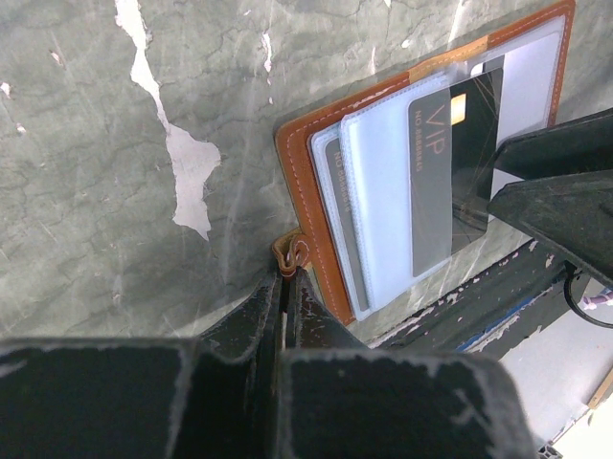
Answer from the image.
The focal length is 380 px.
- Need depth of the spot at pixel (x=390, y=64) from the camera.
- 13.9 centimetres.
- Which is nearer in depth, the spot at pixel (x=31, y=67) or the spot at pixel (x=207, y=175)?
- The spot at pixel (x=31, y=67).
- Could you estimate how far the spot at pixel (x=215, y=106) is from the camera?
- 11.3 centimetres.
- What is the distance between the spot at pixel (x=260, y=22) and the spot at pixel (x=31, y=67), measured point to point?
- 6.0 centimetres.
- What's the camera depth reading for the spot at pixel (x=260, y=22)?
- 10.9 centimetres.
